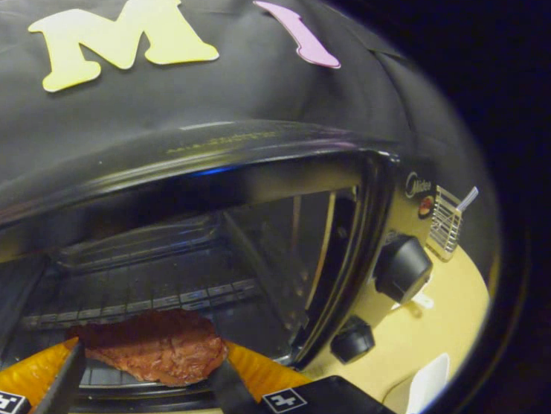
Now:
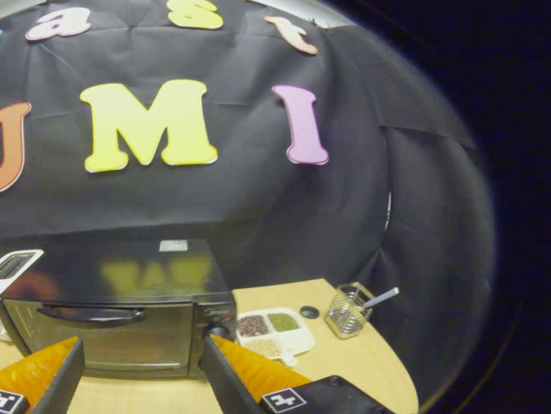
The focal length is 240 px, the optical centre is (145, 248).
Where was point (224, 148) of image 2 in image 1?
[224, 46]
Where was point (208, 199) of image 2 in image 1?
[222, 99]
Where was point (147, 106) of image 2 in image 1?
[113, 19]
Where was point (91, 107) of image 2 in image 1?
[43, 33]
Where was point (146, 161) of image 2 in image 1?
[126, 65]
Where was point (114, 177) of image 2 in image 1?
[87, 91]
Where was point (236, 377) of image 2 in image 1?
on the gripper
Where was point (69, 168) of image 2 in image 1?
[24, 97]
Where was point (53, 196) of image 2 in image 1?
[8, 134]
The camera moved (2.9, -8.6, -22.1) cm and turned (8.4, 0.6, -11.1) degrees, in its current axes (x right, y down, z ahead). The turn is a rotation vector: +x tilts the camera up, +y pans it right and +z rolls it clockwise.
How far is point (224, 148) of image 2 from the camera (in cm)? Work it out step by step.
Same point in image 1: (224, 46)
Lens distortion: too large to triangulate
Estimated depth ≈ 57.2 cm
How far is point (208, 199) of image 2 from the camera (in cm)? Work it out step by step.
Same point in image 1: (222, 99)
Lens distortion: too large to triangulate
Estimated depth ≈ 62.0 cm
